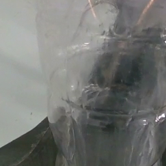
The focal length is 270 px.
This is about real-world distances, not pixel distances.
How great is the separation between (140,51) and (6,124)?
1.117 ft

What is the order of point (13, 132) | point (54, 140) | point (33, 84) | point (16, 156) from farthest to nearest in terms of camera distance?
1. point (33, 84)
2. point (13, 132)
3. point (54, 140)
4. point (16, 156)

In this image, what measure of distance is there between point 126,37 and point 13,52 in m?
0.407

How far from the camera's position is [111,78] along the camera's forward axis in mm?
91

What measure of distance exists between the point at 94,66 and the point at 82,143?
3.0cm

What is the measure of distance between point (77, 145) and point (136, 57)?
1.58 inches

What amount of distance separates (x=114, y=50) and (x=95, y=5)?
0.016 meters

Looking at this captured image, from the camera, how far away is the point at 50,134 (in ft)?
0.358

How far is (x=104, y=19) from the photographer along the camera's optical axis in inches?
3.39

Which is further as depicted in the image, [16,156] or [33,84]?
[33,84]

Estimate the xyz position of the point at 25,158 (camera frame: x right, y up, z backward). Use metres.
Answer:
(-0.017, -0.023, -0.084)

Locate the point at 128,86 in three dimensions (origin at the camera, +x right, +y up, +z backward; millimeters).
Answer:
(16, -1, -92)

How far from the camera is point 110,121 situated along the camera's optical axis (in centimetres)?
9.5

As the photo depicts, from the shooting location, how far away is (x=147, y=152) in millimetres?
103

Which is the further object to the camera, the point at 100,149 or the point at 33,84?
the point at 33,84

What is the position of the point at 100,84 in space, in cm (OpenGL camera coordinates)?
(0.6, -0.1, -9.3)

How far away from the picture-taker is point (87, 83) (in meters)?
0.094

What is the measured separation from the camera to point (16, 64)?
461 mm

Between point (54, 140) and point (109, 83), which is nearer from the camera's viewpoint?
point (109, 83)

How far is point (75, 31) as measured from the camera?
9.0 centimetres

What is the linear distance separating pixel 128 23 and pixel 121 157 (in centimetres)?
5.0

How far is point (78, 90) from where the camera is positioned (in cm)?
9.6

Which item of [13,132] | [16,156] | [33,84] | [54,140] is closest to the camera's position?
[16,156]
